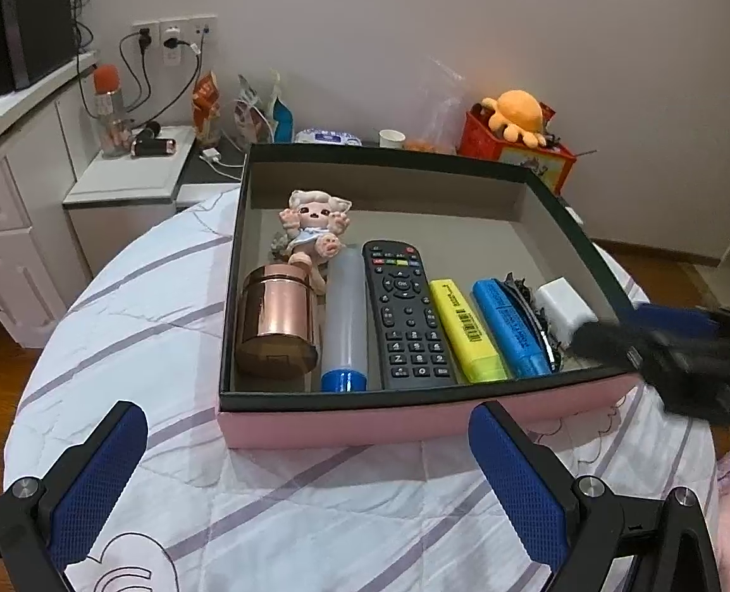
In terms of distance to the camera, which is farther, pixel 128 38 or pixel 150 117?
pixel 150 117

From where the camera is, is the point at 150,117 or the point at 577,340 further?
the point at 150,117

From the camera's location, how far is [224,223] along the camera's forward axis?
31.1 cm

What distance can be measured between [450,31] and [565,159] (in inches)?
20.30

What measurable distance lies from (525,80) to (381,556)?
1.342 meters

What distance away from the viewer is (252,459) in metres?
0.186

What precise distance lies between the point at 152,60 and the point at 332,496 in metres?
1.154

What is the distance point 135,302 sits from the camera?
9.31 inches

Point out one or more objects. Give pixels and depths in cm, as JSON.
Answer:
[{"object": "round desk", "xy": [314, 540], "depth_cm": 16.4}, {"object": "box", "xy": [352, 423], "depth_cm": 18.1}, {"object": "remote", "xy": [406, 319], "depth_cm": 24.9}, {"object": "blue highlighter", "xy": [510, 328], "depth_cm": 26.2}, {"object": "small figurine", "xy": [314, 227], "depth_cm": 26.1}, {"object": "copper jar", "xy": [276, 319], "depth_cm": 19.6}]

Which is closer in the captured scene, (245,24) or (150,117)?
(245,24)

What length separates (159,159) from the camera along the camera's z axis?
864 millimetres

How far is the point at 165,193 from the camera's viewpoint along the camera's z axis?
0.782 metres

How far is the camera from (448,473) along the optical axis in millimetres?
202

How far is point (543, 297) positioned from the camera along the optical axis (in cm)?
28.1

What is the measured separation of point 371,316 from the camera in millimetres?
256

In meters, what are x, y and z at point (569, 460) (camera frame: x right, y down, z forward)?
(0.139, 0.106, 0.216)

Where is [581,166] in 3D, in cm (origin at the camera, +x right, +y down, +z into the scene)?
(90.1, -51.1, 135.0)

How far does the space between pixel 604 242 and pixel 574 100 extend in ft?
2.713
